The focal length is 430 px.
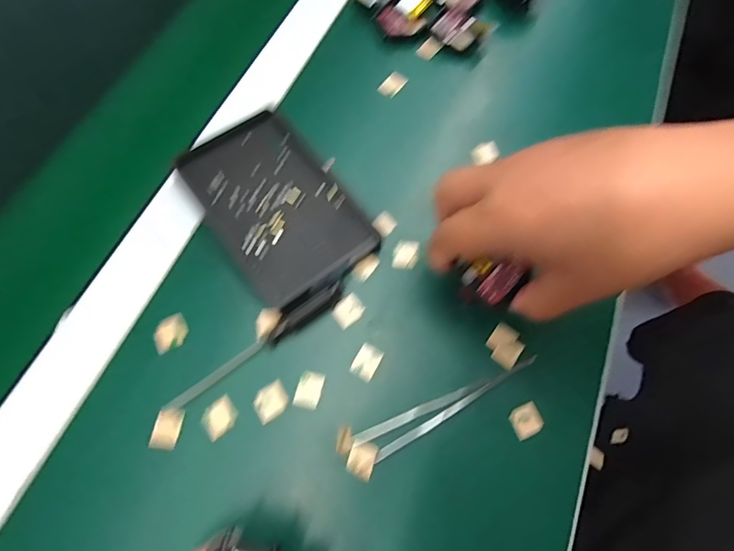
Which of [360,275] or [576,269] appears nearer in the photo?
[576,269]

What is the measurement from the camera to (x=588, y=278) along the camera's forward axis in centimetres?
19.7

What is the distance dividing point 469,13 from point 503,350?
31.8 centimetres

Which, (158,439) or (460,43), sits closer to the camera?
(158,439)

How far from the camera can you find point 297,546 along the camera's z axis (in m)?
0.247

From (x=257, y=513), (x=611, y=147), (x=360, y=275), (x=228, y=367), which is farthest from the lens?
(x=360, y=275)

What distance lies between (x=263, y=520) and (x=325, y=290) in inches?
5.49

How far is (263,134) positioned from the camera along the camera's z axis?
0.318 m

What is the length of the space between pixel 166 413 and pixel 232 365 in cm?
4.7

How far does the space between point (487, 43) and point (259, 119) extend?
0.233 m

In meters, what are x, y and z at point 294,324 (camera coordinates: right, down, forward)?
(-0.047, 0.031, 0.275)

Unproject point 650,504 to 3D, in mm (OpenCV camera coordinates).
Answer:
(258, 208, 389)

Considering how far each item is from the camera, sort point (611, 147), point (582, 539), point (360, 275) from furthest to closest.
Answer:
point (582, 539) → point (360, 275) → point (611, 147)

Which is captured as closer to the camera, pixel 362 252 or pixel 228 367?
pixel 228 367

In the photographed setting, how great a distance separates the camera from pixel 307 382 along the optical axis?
0.886 feet

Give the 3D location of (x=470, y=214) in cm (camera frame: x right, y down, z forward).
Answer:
(5.3, -3.1, 21.9)

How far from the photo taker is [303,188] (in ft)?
1.012

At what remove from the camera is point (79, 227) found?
404mm

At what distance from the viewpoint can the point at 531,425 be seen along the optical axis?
27.0 cm

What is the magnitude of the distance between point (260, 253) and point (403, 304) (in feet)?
0.342

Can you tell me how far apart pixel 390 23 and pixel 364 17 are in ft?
0.080

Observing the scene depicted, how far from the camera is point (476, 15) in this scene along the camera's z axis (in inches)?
15.91

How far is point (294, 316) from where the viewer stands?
0.904ft
